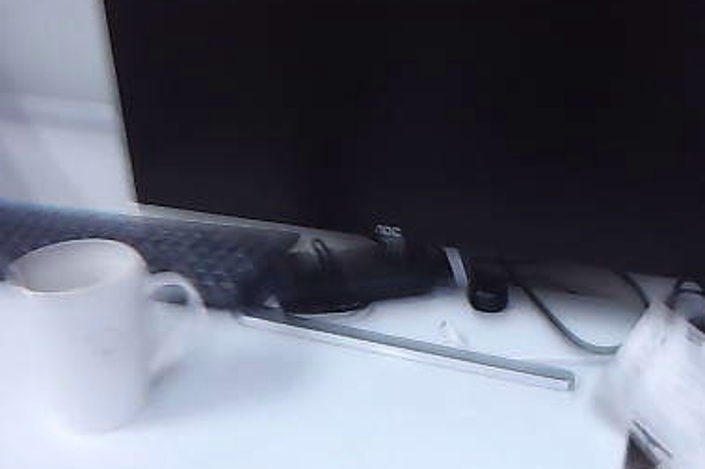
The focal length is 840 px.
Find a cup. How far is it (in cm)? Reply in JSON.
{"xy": [92, 308], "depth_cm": 57.6}
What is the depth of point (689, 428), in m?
0.636
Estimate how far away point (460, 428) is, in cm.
63.2
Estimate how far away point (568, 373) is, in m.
0.694
